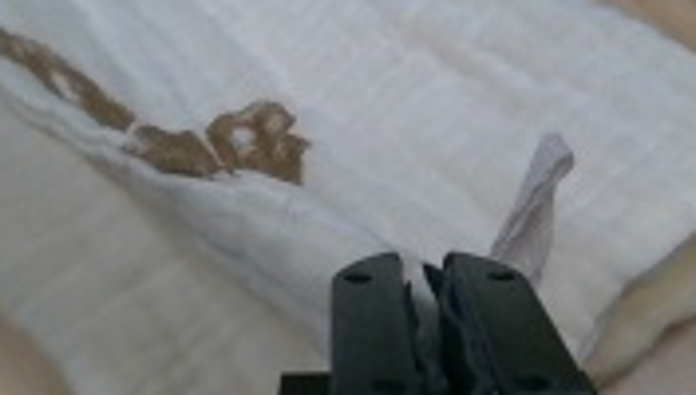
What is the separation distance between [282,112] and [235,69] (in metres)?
0.02

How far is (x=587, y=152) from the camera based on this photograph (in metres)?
0.17

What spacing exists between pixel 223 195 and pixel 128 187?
0.02 m

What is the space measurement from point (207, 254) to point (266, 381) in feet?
0.10

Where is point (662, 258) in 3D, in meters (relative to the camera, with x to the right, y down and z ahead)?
(0.058, 0.012, 0.159)

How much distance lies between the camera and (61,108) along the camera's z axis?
0.18 meters

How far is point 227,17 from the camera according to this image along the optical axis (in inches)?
7.90

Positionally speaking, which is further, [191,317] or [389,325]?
[191,317]

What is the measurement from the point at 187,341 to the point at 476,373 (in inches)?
3.52

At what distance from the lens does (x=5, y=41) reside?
0.20 m

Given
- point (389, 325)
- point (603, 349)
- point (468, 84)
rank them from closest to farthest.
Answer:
1. point (389, 325)
2. point (603, 349)
3. point (468, 84)

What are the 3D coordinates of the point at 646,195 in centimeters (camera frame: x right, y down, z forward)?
(5.8, 0.0, 16.7)

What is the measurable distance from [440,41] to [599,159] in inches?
1.78

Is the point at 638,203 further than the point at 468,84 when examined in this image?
No

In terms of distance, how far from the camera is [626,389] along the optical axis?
0.15 metres

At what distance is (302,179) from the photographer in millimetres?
174

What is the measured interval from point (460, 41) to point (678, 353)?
0.08 m

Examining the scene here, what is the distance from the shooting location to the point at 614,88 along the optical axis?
0.18 metres

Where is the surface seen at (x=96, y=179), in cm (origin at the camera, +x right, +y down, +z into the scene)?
(-5.2, -0.3, 17.8)

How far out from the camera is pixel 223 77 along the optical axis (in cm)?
19.0

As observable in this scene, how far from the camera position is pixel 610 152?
174 mm

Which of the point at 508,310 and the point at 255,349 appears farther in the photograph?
the point at 255,349

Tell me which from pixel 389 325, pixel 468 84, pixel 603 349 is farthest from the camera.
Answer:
pixel 468 84
